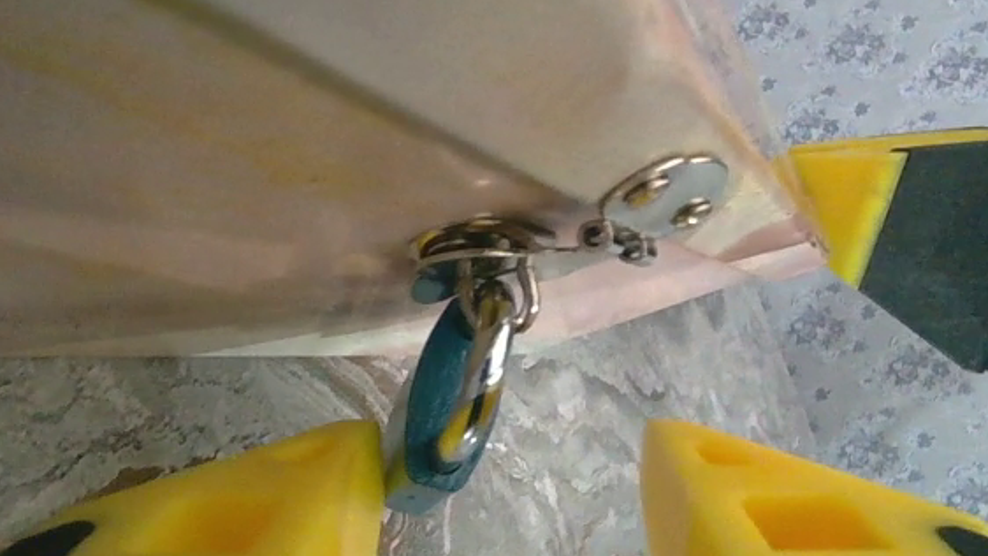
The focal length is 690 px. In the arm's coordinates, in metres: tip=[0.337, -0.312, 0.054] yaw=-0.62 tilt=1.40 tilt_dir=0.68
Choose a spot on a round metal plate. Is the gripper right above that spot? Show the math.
Round metal plate: pixel (646, 189)
Spot straight below the gripper: (431, 481)
Offset right in the image ≈ -0.020 m, ignoring height (the point only appears right of the landing spot because of the viewpoint)
Offset up in the image ≈ 0.016 m
Image right, in the arm's axes = (cos(yaw), sin(yaw)) = (cos(-0.62), sin(-0.62)) = (0.814, -0.581)
Image up, in the arm's axes = (-sin(yaw), cos(yaw)) = (0.581, 0.814)
Move = offset right × image right + offset up × image up = -0.020 × (0.814, -0.581) + 0.016 × (0.581, 0.814) = (-0.007, 0.025) m
Goal = tip + move = (0.337, -0.312) + (-0.007, 0.025) = (0.330, -0.287) m
Length of the move = √((-0.007)² + 0.025²) = 0.026 m
Lined up (within 0.02 m)? 0.026 ≥ 0.02, so no
